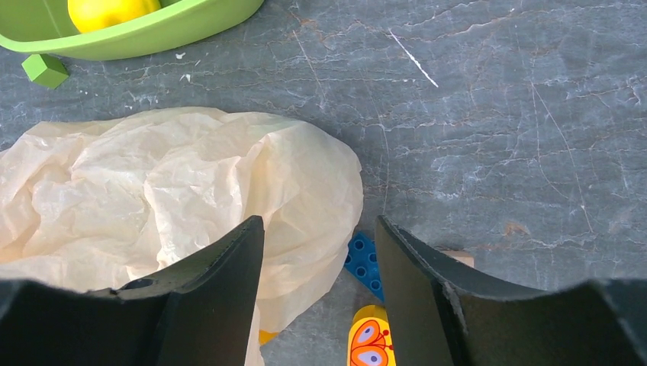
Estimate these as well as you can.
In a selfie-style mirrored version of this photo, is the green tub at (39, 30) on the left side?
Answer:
no
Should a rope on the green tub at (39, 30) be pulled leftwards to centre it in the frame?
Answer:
no
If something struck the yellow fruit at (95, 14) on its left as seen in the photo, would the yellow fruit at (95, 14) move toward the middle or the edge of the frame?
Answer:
the middle
